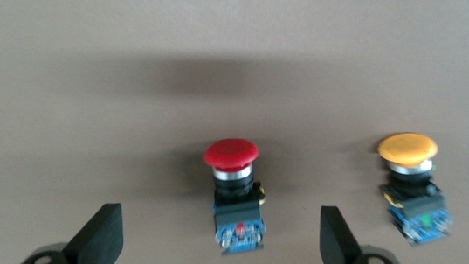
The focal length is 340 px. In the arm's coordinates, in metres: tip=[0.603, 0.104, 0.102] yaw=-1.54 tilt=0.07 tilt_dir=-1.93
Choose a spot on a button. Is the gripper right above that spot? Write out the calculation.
Button: pixel (234, 191)
Going straight down, the gripper lands at: (223, 165)
Error right in the picture ≈ 0.007 m
Error up in the picture ≈ -0.021 m
Picture right, in the arm's axes = (cos(yaw), sin(yaw)) = (cos(-1.54), sin(-1.54)) = (0.031, -1.000)
Picture up, in the arm's axes = (-sin(yaw), cos(yaw)) = (1.000, 0.031)
Move = error right × picture right + error up × picture up = 0.007 × (0.031, -1.000) + (-0.021) × (1.000, 0.031) = (-0.021, -0.008) m
New position = tip + move = (0.603, 0.104) + (-0.021, -0.008) = (0.582, 0.096) m
Length of the move = √((-0.021)² + (-0.008)²) = 0.022 m
Lined up (within 0.02 m)? 0.022 ≥ 0.02, so no
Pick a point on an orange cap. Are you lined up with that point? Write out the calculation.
Orange cap: pixel (408, 148)
Going straight down, the gripper lands at: (223, 165)
Error right in the picture ≈ 0.138 m
Error up in the picture ≈ 0.003 m
Picture right, in the arm's axes = (cos(yaw), sin(yaw)) = (cos(-1.54), sin(-1.54)) = (0.031, -1.000)
Picture up, in the arm's axes = (-sin(yaw), cos(yaw)) = (1.000, 0.031)
Move = error right × picture right + error up × picture up = 0.138 × (0.031, -1.000) + 0.003 × (1.000, 0.031) = (0.007, -0.138) m
New position = tip + move = (0.603, 0.104) + (0.007, -0.138) = (0.610, -0.034) m
Length of the move = √(0.007² + (-0.138)²) = 0.138 m
Lined up (within 0.02 m)? 0.138 ≥ 0.02, so no
